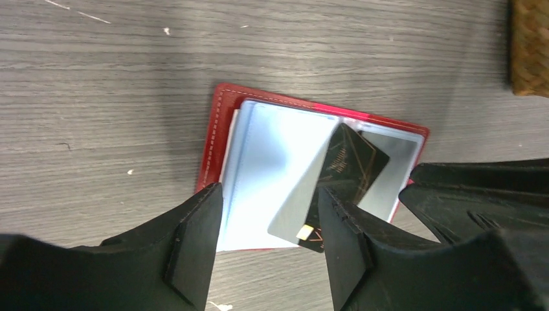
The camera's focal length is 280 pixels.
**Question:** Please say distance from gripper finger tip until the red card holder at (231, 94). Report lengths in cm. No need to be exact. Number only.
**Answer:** 5

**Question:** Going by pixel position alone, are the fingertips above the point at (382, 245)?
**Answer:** yes

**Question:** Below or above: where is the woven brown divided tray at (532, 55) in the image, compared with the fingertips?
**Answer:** above

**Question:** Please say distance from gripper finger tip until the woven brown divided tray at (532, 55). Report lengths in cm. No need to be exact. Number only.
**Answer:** 20

